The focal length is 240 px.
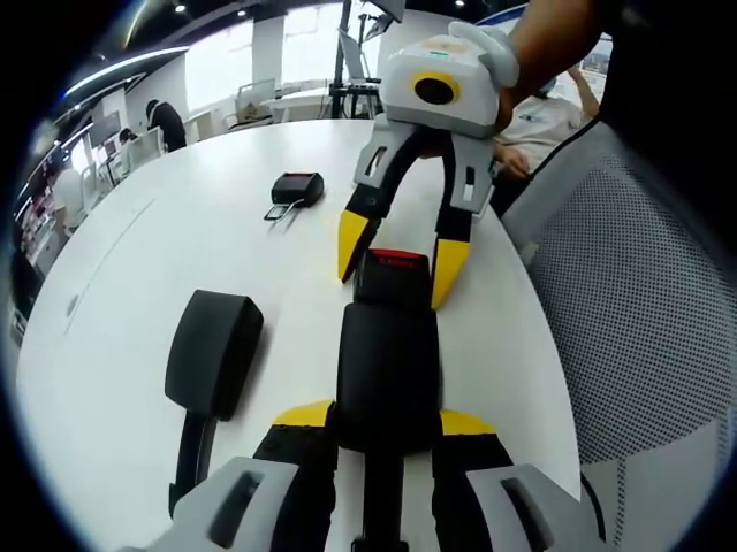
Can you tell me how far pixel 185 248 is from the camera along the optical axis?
0.626 ft

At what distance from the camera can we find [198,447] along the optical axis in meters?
0.089

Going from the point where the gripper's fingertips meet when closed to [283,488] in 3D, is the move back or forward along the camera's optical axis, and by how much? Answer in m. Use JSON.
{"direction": "back", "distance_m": 0.068}

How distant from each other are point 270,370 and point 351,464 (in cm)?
7.1

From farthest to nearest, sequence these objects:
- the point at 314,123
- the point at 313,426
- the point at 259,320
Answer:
the point at 314,123, the point at 259,320, the point at 313,426

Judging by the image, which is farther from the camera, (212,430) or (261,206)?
(261,206)

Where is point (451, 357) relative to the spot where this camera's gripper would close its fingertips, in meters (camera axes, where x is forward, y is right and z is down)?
(0.031, 0.043, -0.019)

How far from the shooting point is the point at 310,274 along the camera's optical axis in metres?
0.181

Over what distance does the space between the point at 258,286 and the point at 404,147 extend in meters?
0.153

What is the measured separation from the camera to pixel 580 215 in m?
0.163

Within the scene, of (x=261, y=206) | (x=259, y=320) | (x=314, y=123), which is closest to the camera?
(x=259, y=320)

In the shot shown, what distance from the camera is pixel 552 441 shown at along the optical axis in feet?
0.356

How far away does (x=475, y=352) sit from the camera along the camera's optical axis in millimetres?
149

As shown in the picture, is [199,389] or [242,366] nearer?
[199,389]

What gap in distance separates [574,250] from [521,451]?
181mm

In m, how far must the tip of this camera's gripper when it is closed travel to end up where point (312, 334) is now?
0.066

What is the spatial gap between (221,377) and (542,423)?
19.6cm

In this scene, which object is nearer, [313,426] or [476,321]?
[313,426]

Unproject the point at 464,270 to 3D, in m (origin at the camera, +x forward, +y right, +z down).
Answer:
(0.197, 0.072, -0.021)

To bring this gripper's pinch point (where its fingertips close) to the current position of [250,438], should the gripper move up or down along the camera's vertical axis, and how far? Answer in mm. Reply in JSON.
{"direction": "down", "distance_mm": 20}

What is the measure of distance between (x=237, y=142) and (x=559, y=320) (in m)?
0.723

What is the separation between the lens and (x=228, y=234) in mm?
207

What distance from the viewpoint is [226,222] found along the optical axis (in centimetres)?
21.9

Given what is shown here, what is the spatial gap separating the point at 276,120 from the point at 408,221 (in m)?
2.737

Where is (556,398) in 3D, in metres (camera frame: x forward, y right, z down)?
(0.128, 0.126, 0.073)

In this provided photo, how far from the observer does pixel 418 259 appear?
0.515ft

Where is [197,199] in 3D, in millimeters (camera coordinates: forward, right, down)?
(256, -260, -138)
